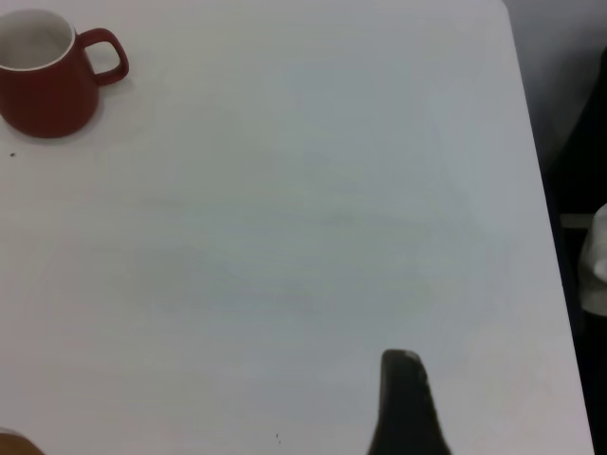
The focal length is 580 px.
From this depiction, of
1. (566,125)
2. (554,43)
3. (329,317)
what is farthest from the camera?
(566,125)

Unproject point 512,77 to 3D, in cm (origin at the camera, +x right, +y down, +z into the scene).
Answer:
(23.6, -17.2, 64.2)

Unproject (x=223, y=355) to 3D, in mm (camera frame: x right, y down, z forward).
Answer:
(-60, 100, 466)

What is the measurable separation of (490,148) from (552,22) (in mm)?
318

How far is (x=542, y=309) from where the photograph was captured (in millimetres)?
508

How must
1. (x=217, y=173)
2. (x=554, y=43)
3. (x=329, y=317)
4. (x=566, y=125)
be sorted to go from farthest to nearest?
(x=566, y=125), (x=554, y=43), (x=217, y=173), (x=329, y=317)

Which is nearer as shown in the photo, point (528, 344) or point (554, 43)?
point (528, 344)

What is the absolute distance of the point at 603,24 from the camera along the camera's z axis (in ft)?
2.57

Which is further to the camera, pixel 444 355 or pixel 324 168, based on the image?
pixel 324 168

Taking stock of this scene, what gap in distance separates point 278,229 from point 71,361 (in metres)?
0.20

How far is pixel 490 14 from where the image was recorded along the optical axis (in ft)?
2.26

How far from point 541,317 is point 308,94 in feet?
1.03

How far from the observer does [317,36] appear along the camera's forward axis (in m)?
0.65

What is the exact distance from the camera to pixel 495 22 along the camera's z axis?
684mm

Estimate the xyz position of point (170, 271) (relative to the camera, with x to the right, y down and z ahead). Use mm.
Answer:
(-110, 34, 498)

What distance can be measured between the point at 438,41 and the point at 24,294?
504 millimetres

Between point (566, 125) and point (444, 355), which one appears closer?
point (444, 355)

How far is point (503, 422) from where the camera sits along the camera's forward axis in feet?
1.50

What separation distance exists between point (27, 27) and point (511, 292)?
0.48m

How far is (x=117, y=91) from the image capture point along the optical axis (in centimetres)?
58.9

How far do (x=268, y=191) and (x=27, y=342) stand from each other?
241mm

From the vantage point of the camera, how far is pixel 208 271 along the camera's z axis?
0.50 meters

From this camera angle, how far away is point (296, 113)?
0.59 metres
